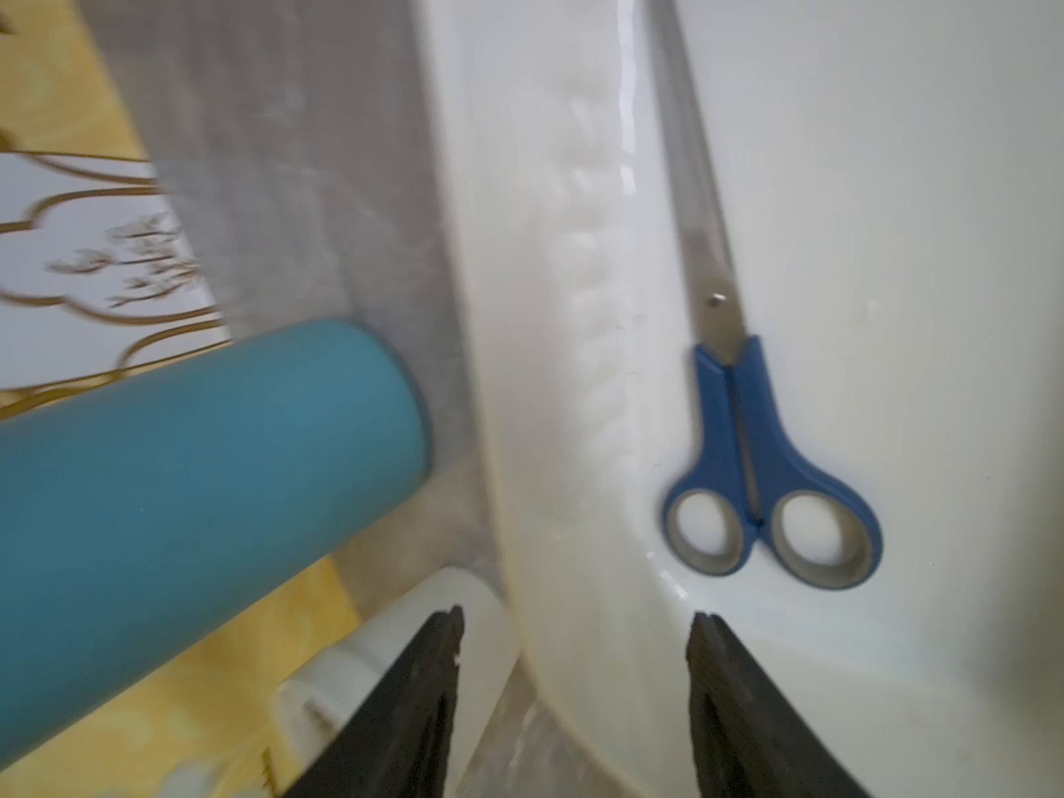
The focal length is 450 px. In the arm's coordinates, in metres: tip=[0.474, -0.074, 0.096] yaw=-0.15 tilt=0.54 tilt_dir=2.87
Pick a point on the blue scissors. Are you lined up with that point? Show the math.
Blue scissors: at (751, 461)
Going straight down, the gripper lands at: (684, 449)
Error right in the image: about 0.023 m
Error up in the image: about 0.004 m
Image right, in the arm's axes = (cos(yaw), sin(yaw)) = (cos(-0.15), sin(-0.15)) = (0.989, -0.149)
Image up, in the arm's axes = (-sin(yaw), cos(yaw)) = (0.149, 0.989)
Move = error right * image right + error up * image up = 0.023 * (0.989, -0.149) + 0.004 * (0.149, 0.989) = (0.023, 0.001) m
Target = tip + move = (0.474, -0.074) + (0.023, 0.001) = (0.497, -0.073) m
Length of the move = sqrt(0.023^2 + 0.001^2) = 0.023 m
Lined up (within 0.02 m)? 0.023 >= 0.02, so no
